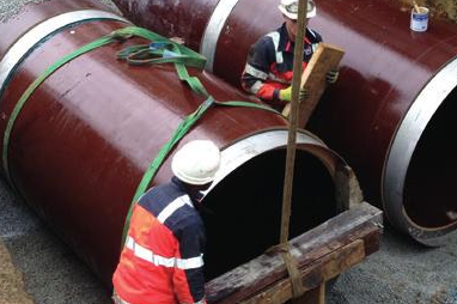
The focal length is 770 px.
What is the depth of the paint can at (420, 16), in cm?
542.6
